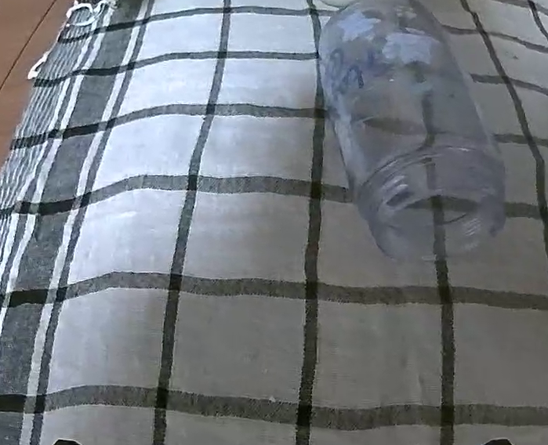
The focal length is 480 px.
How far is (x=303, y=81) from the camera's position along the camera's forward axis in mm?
280

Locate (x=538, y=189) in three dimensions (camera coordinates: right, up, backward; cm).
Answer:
(14.2, 2.3, -23.5)

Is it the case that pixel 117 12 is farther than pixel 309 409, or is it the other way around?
pixel 117 12

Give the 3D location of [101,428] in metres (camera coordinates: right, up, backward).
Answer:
(-0.074, -0.085, -0.182)

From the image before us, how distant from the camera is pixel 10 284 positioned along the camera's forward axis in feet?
0.72

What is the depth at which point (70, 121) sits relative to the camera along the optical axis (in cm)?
27.7

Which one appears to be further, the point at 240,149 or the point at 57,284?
the point at 240,149

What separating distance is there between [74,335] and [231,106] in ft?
0.49

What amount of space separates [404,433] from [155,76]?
0.813 ft

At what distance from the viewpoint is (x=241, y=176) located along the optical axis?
24.3 cm

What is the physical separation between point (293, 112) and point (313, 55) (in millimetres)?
54

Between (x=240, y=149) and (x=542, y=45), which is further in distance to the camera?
(x=542, y=45)

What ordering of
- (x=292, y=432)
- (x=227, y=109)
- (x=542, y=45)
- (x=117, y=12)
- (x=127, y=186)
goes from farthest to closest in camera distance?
(x=117, y=12) > (x=542, y=45) > (x=227, y=109) > (x=127, y=186) > (x=292, y=432)

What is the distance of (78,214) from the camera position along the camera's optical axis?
0.782ft

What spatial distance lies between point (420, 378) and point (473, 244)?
0.07 m

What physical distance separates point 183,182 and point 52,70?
158 mm

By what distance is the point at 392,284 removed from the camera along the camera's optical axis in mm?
209

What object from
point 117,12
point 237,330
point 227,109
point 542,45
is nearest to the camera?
point 237,330

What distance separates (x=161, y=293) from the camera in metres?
0.21

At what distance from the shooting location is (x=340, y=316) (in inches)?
7.98

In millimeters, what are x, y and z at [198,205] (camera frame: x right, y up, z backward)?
(-37, 9, -236)

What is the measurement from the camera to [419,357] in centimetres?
19.1

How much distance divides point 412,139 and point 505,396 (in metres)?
0.11
